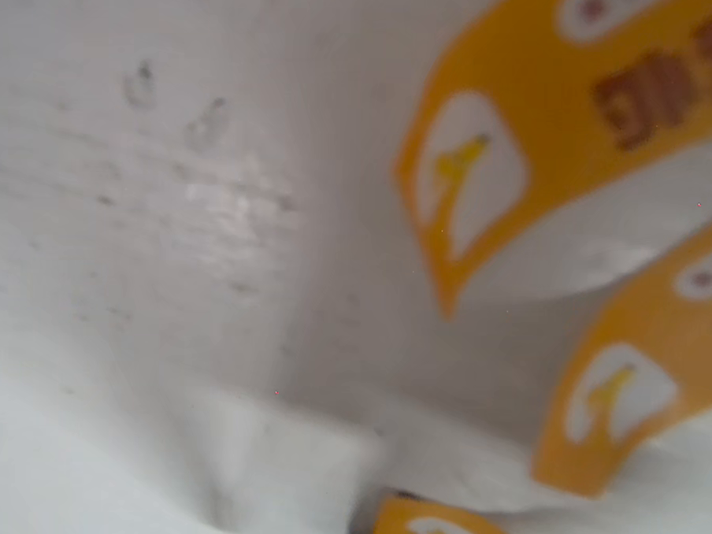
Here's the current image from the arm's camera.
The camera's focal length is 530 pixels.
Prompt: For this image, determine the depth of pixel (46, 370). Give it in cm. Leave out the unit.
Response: 7.8

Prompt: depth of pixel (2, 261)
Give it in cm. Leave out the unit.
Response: 6.6

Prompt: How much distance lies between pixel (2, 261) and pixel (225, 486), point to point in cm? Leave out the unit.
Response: 4.9

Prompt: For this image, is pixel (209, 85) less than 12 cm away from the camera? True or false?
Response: true

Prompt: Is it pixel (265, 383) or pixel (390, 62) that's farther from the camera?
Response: pixel (265, 383)

